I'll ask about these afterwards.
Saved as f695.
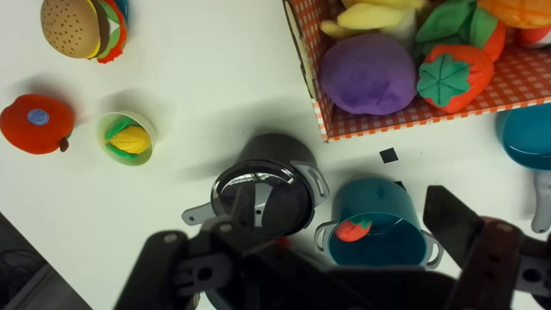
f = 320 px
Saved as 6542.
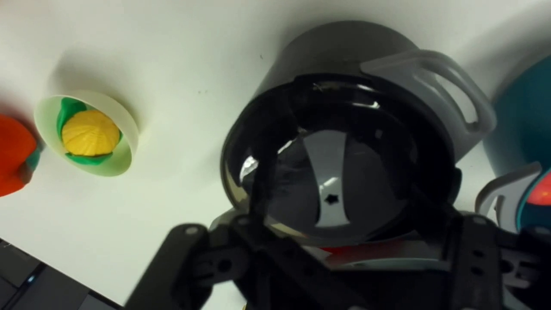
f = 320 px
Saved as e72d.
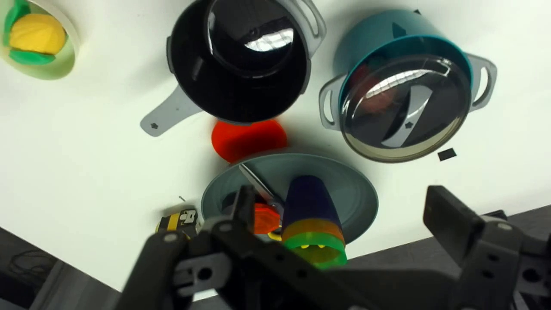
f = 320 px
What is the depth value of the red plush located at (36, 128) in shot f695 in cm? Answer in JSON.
{"result_cm": 40.1}

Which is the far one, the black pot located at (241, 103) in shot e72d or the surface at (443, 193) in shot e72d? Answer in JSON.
{"result": "black pot located at (241, 103) in shot e72d"}

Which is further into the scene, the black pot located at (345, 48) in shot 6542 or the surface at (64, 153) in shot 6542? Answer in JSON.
{"result": "surface at (64, 153) in shot 6542"}

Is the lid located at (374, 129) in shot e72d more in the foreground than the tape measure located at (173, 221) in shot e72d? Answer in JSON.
{"result": true}

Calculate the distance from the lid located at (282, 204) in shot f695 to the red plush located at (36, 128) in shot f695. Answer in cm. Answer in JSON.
{"result_cm": 32.6}

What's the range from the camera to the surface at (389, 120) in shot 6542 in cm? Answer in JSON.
{"result_cm": 13.0}

